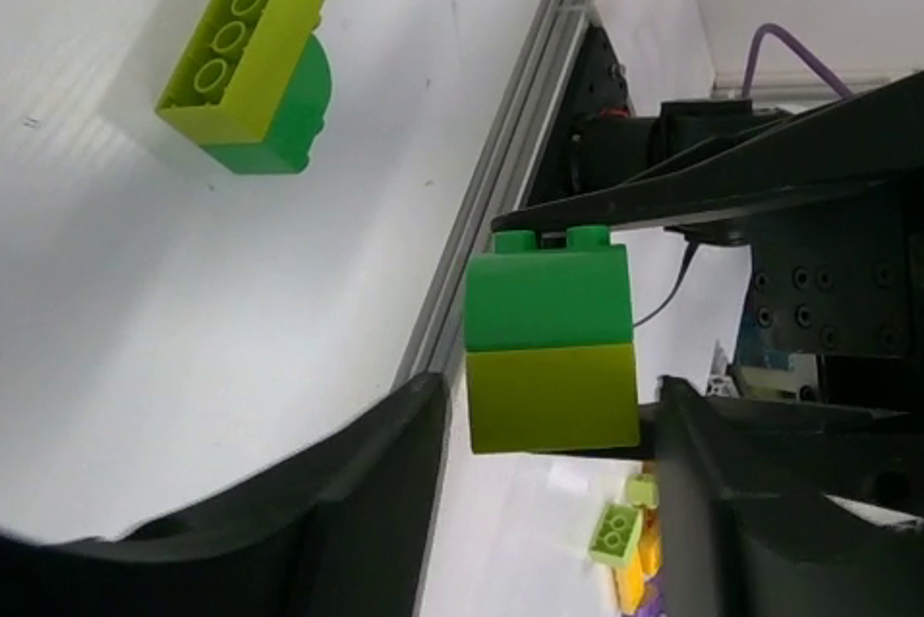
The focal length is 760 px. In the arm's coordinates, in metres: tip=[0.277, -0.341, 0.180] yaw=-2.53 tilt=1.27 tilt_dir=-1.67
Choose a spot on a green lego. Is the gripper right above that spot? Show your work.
Green lego: at (281, 153)
Spot straight below the gripper: (535, 395)
Error right in the image ≈ 0.063 m, after correcting for the viewing angle (in raw pixels, the point is left of the landing spot)
Error up in the image ≈ 0.061 m
Image right, in the arm's axes = (cos(yaw), sin(yaw)) = (cos(-2.53), sin(-2.53)) = (-0.819, -0.574)
Image up, in the arm's axes = (-sin(yaw), cos(yaw)) = (0.574, -0.819)
Move = error right × image right + error up × image up = 0.063 × (-0.819, -0.574) + 0.061 × (0.574, -0.819) = (-0.017, -0.086) m
Goal = tip + move = (0.277, -0.341) + (-0.017, -0.086) = (0.260, -0.427) m
Distance to move = √((-0.017)² + (-0.086)²) = 0.088 m
Lined up (within 0.02 m)? 0.088 ≥ 0.02, so no
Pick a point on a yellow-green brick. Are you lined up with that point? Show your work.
Yellow-green brick: at (221, 99)
Spot straight below the gripper: (535, 395)
Error right in the image ≈ 0.044 m, after correcting for the viewing angle (in raw pixels, the point is left of the landing spot)
Error up in the image ≈ 0.077 m
Image right, in the arm's axes = (cos(yaw), sin(yaw)) = (cos(-2.53), sin(-2.53)) = (-0.819, -0.574)
Image up, in the arm's axes = (-sin(yaw), cos(yaw)) = (0.574, -0.819)
Move = error right × image right + error up × image up = 0.044 × (-0.819, -0.574) + 0.077 × (0.574, -0.819) = (0.008, -0.088) m
Goal = tip + move = (0.277, -0.341) + (0.008, -0.088) = (0.285, -0.429) m
Distance to move = √(0.008² + (-0.088)²) = 0.088 m
Lined up (within 0.02 m)? 0.088 ≥ 0.02, so no
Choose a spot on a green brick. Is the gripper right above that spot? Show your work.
Green brick: at (530, 298)
Spot straight below the gripper: (535, 395)
Error right in the image ≈ -0.004 m
Error up in the image ≈ 0.019 m
Image right, in the arm's axes = (cos(yaw), sin(yaw)) = (cos(-2.53), sin(-2.53)) = (-0.819, -0.574)
Image up, in the arm's axes = (-sin(yaw), cos(yaw)) = (0.574, -0.819)
Move = error right × image right + error up × image up = -0.004 × (-0.819, -0.574) + 0.019 × (0.574, -0.819) = (0.014, -0.013) m
Goal = tip + move = (0.277, -0.341) + (0.014, -0.013) = (0.291, -0.354) m
Distance to move = √(0.014² + (-0.013)²) = 0.019 m
Lined up (within 0.02 m)? 0.019 < 0.02, so yes
